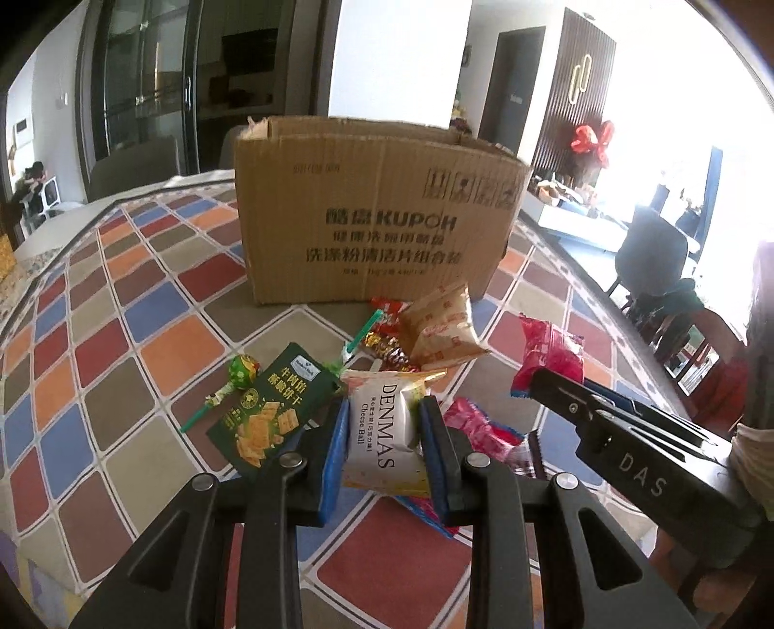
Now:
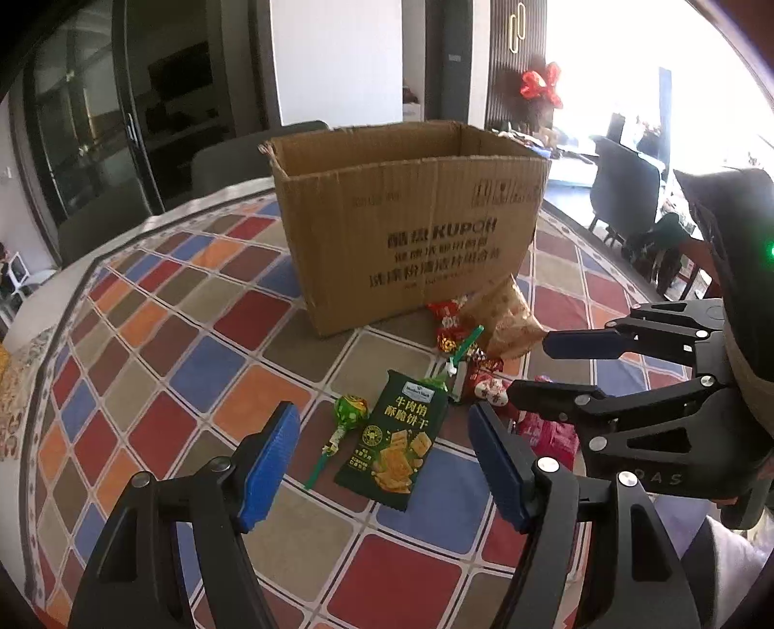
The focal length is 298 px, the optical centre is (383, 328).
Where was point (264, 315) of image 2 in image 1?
[222, 276]
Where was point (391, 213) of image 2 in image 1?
[331, 186]
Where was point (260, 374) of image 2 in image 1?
[194, 323]
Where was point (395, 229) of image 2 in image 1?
[335, 204]
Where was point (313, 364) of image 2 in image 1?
[240, 326]
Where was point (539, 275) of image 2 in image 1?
[513, 302]
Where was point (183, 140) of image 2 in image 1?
[238, 118]
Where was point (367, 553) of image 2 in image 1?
hidden
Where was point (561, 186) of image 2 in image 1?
[593, 248]
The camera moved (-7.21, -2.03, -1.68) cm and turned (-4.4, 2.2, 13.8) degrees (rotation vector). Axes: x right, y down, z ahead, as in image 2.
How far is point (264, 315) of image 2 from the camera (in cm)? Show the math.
In image 1: (222, 276)
Lens distortion: too large to triangulate
Depth ≈ 29.0 cm
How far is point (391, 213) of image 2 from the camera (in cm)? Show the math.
In image 1: (331, 186)
Lens distortion: too large to triangulate
Depth ≈ 19.3 cm
